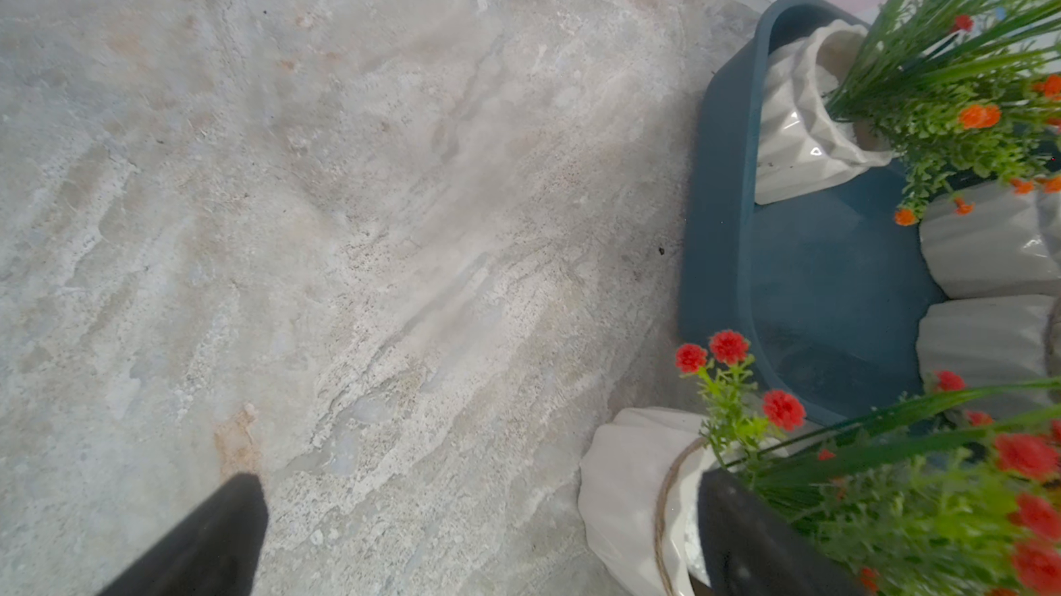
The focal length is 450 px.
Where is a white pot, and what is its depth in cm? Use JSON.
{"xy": [816, 152], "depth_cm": 27.0}
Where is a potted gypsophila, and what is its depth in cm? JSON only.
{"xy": [951, 514], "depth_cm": 11.4}
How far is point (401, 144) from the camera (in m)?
0.27
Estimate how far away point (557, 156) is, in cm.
30.1
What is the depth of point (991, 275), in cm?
33.5
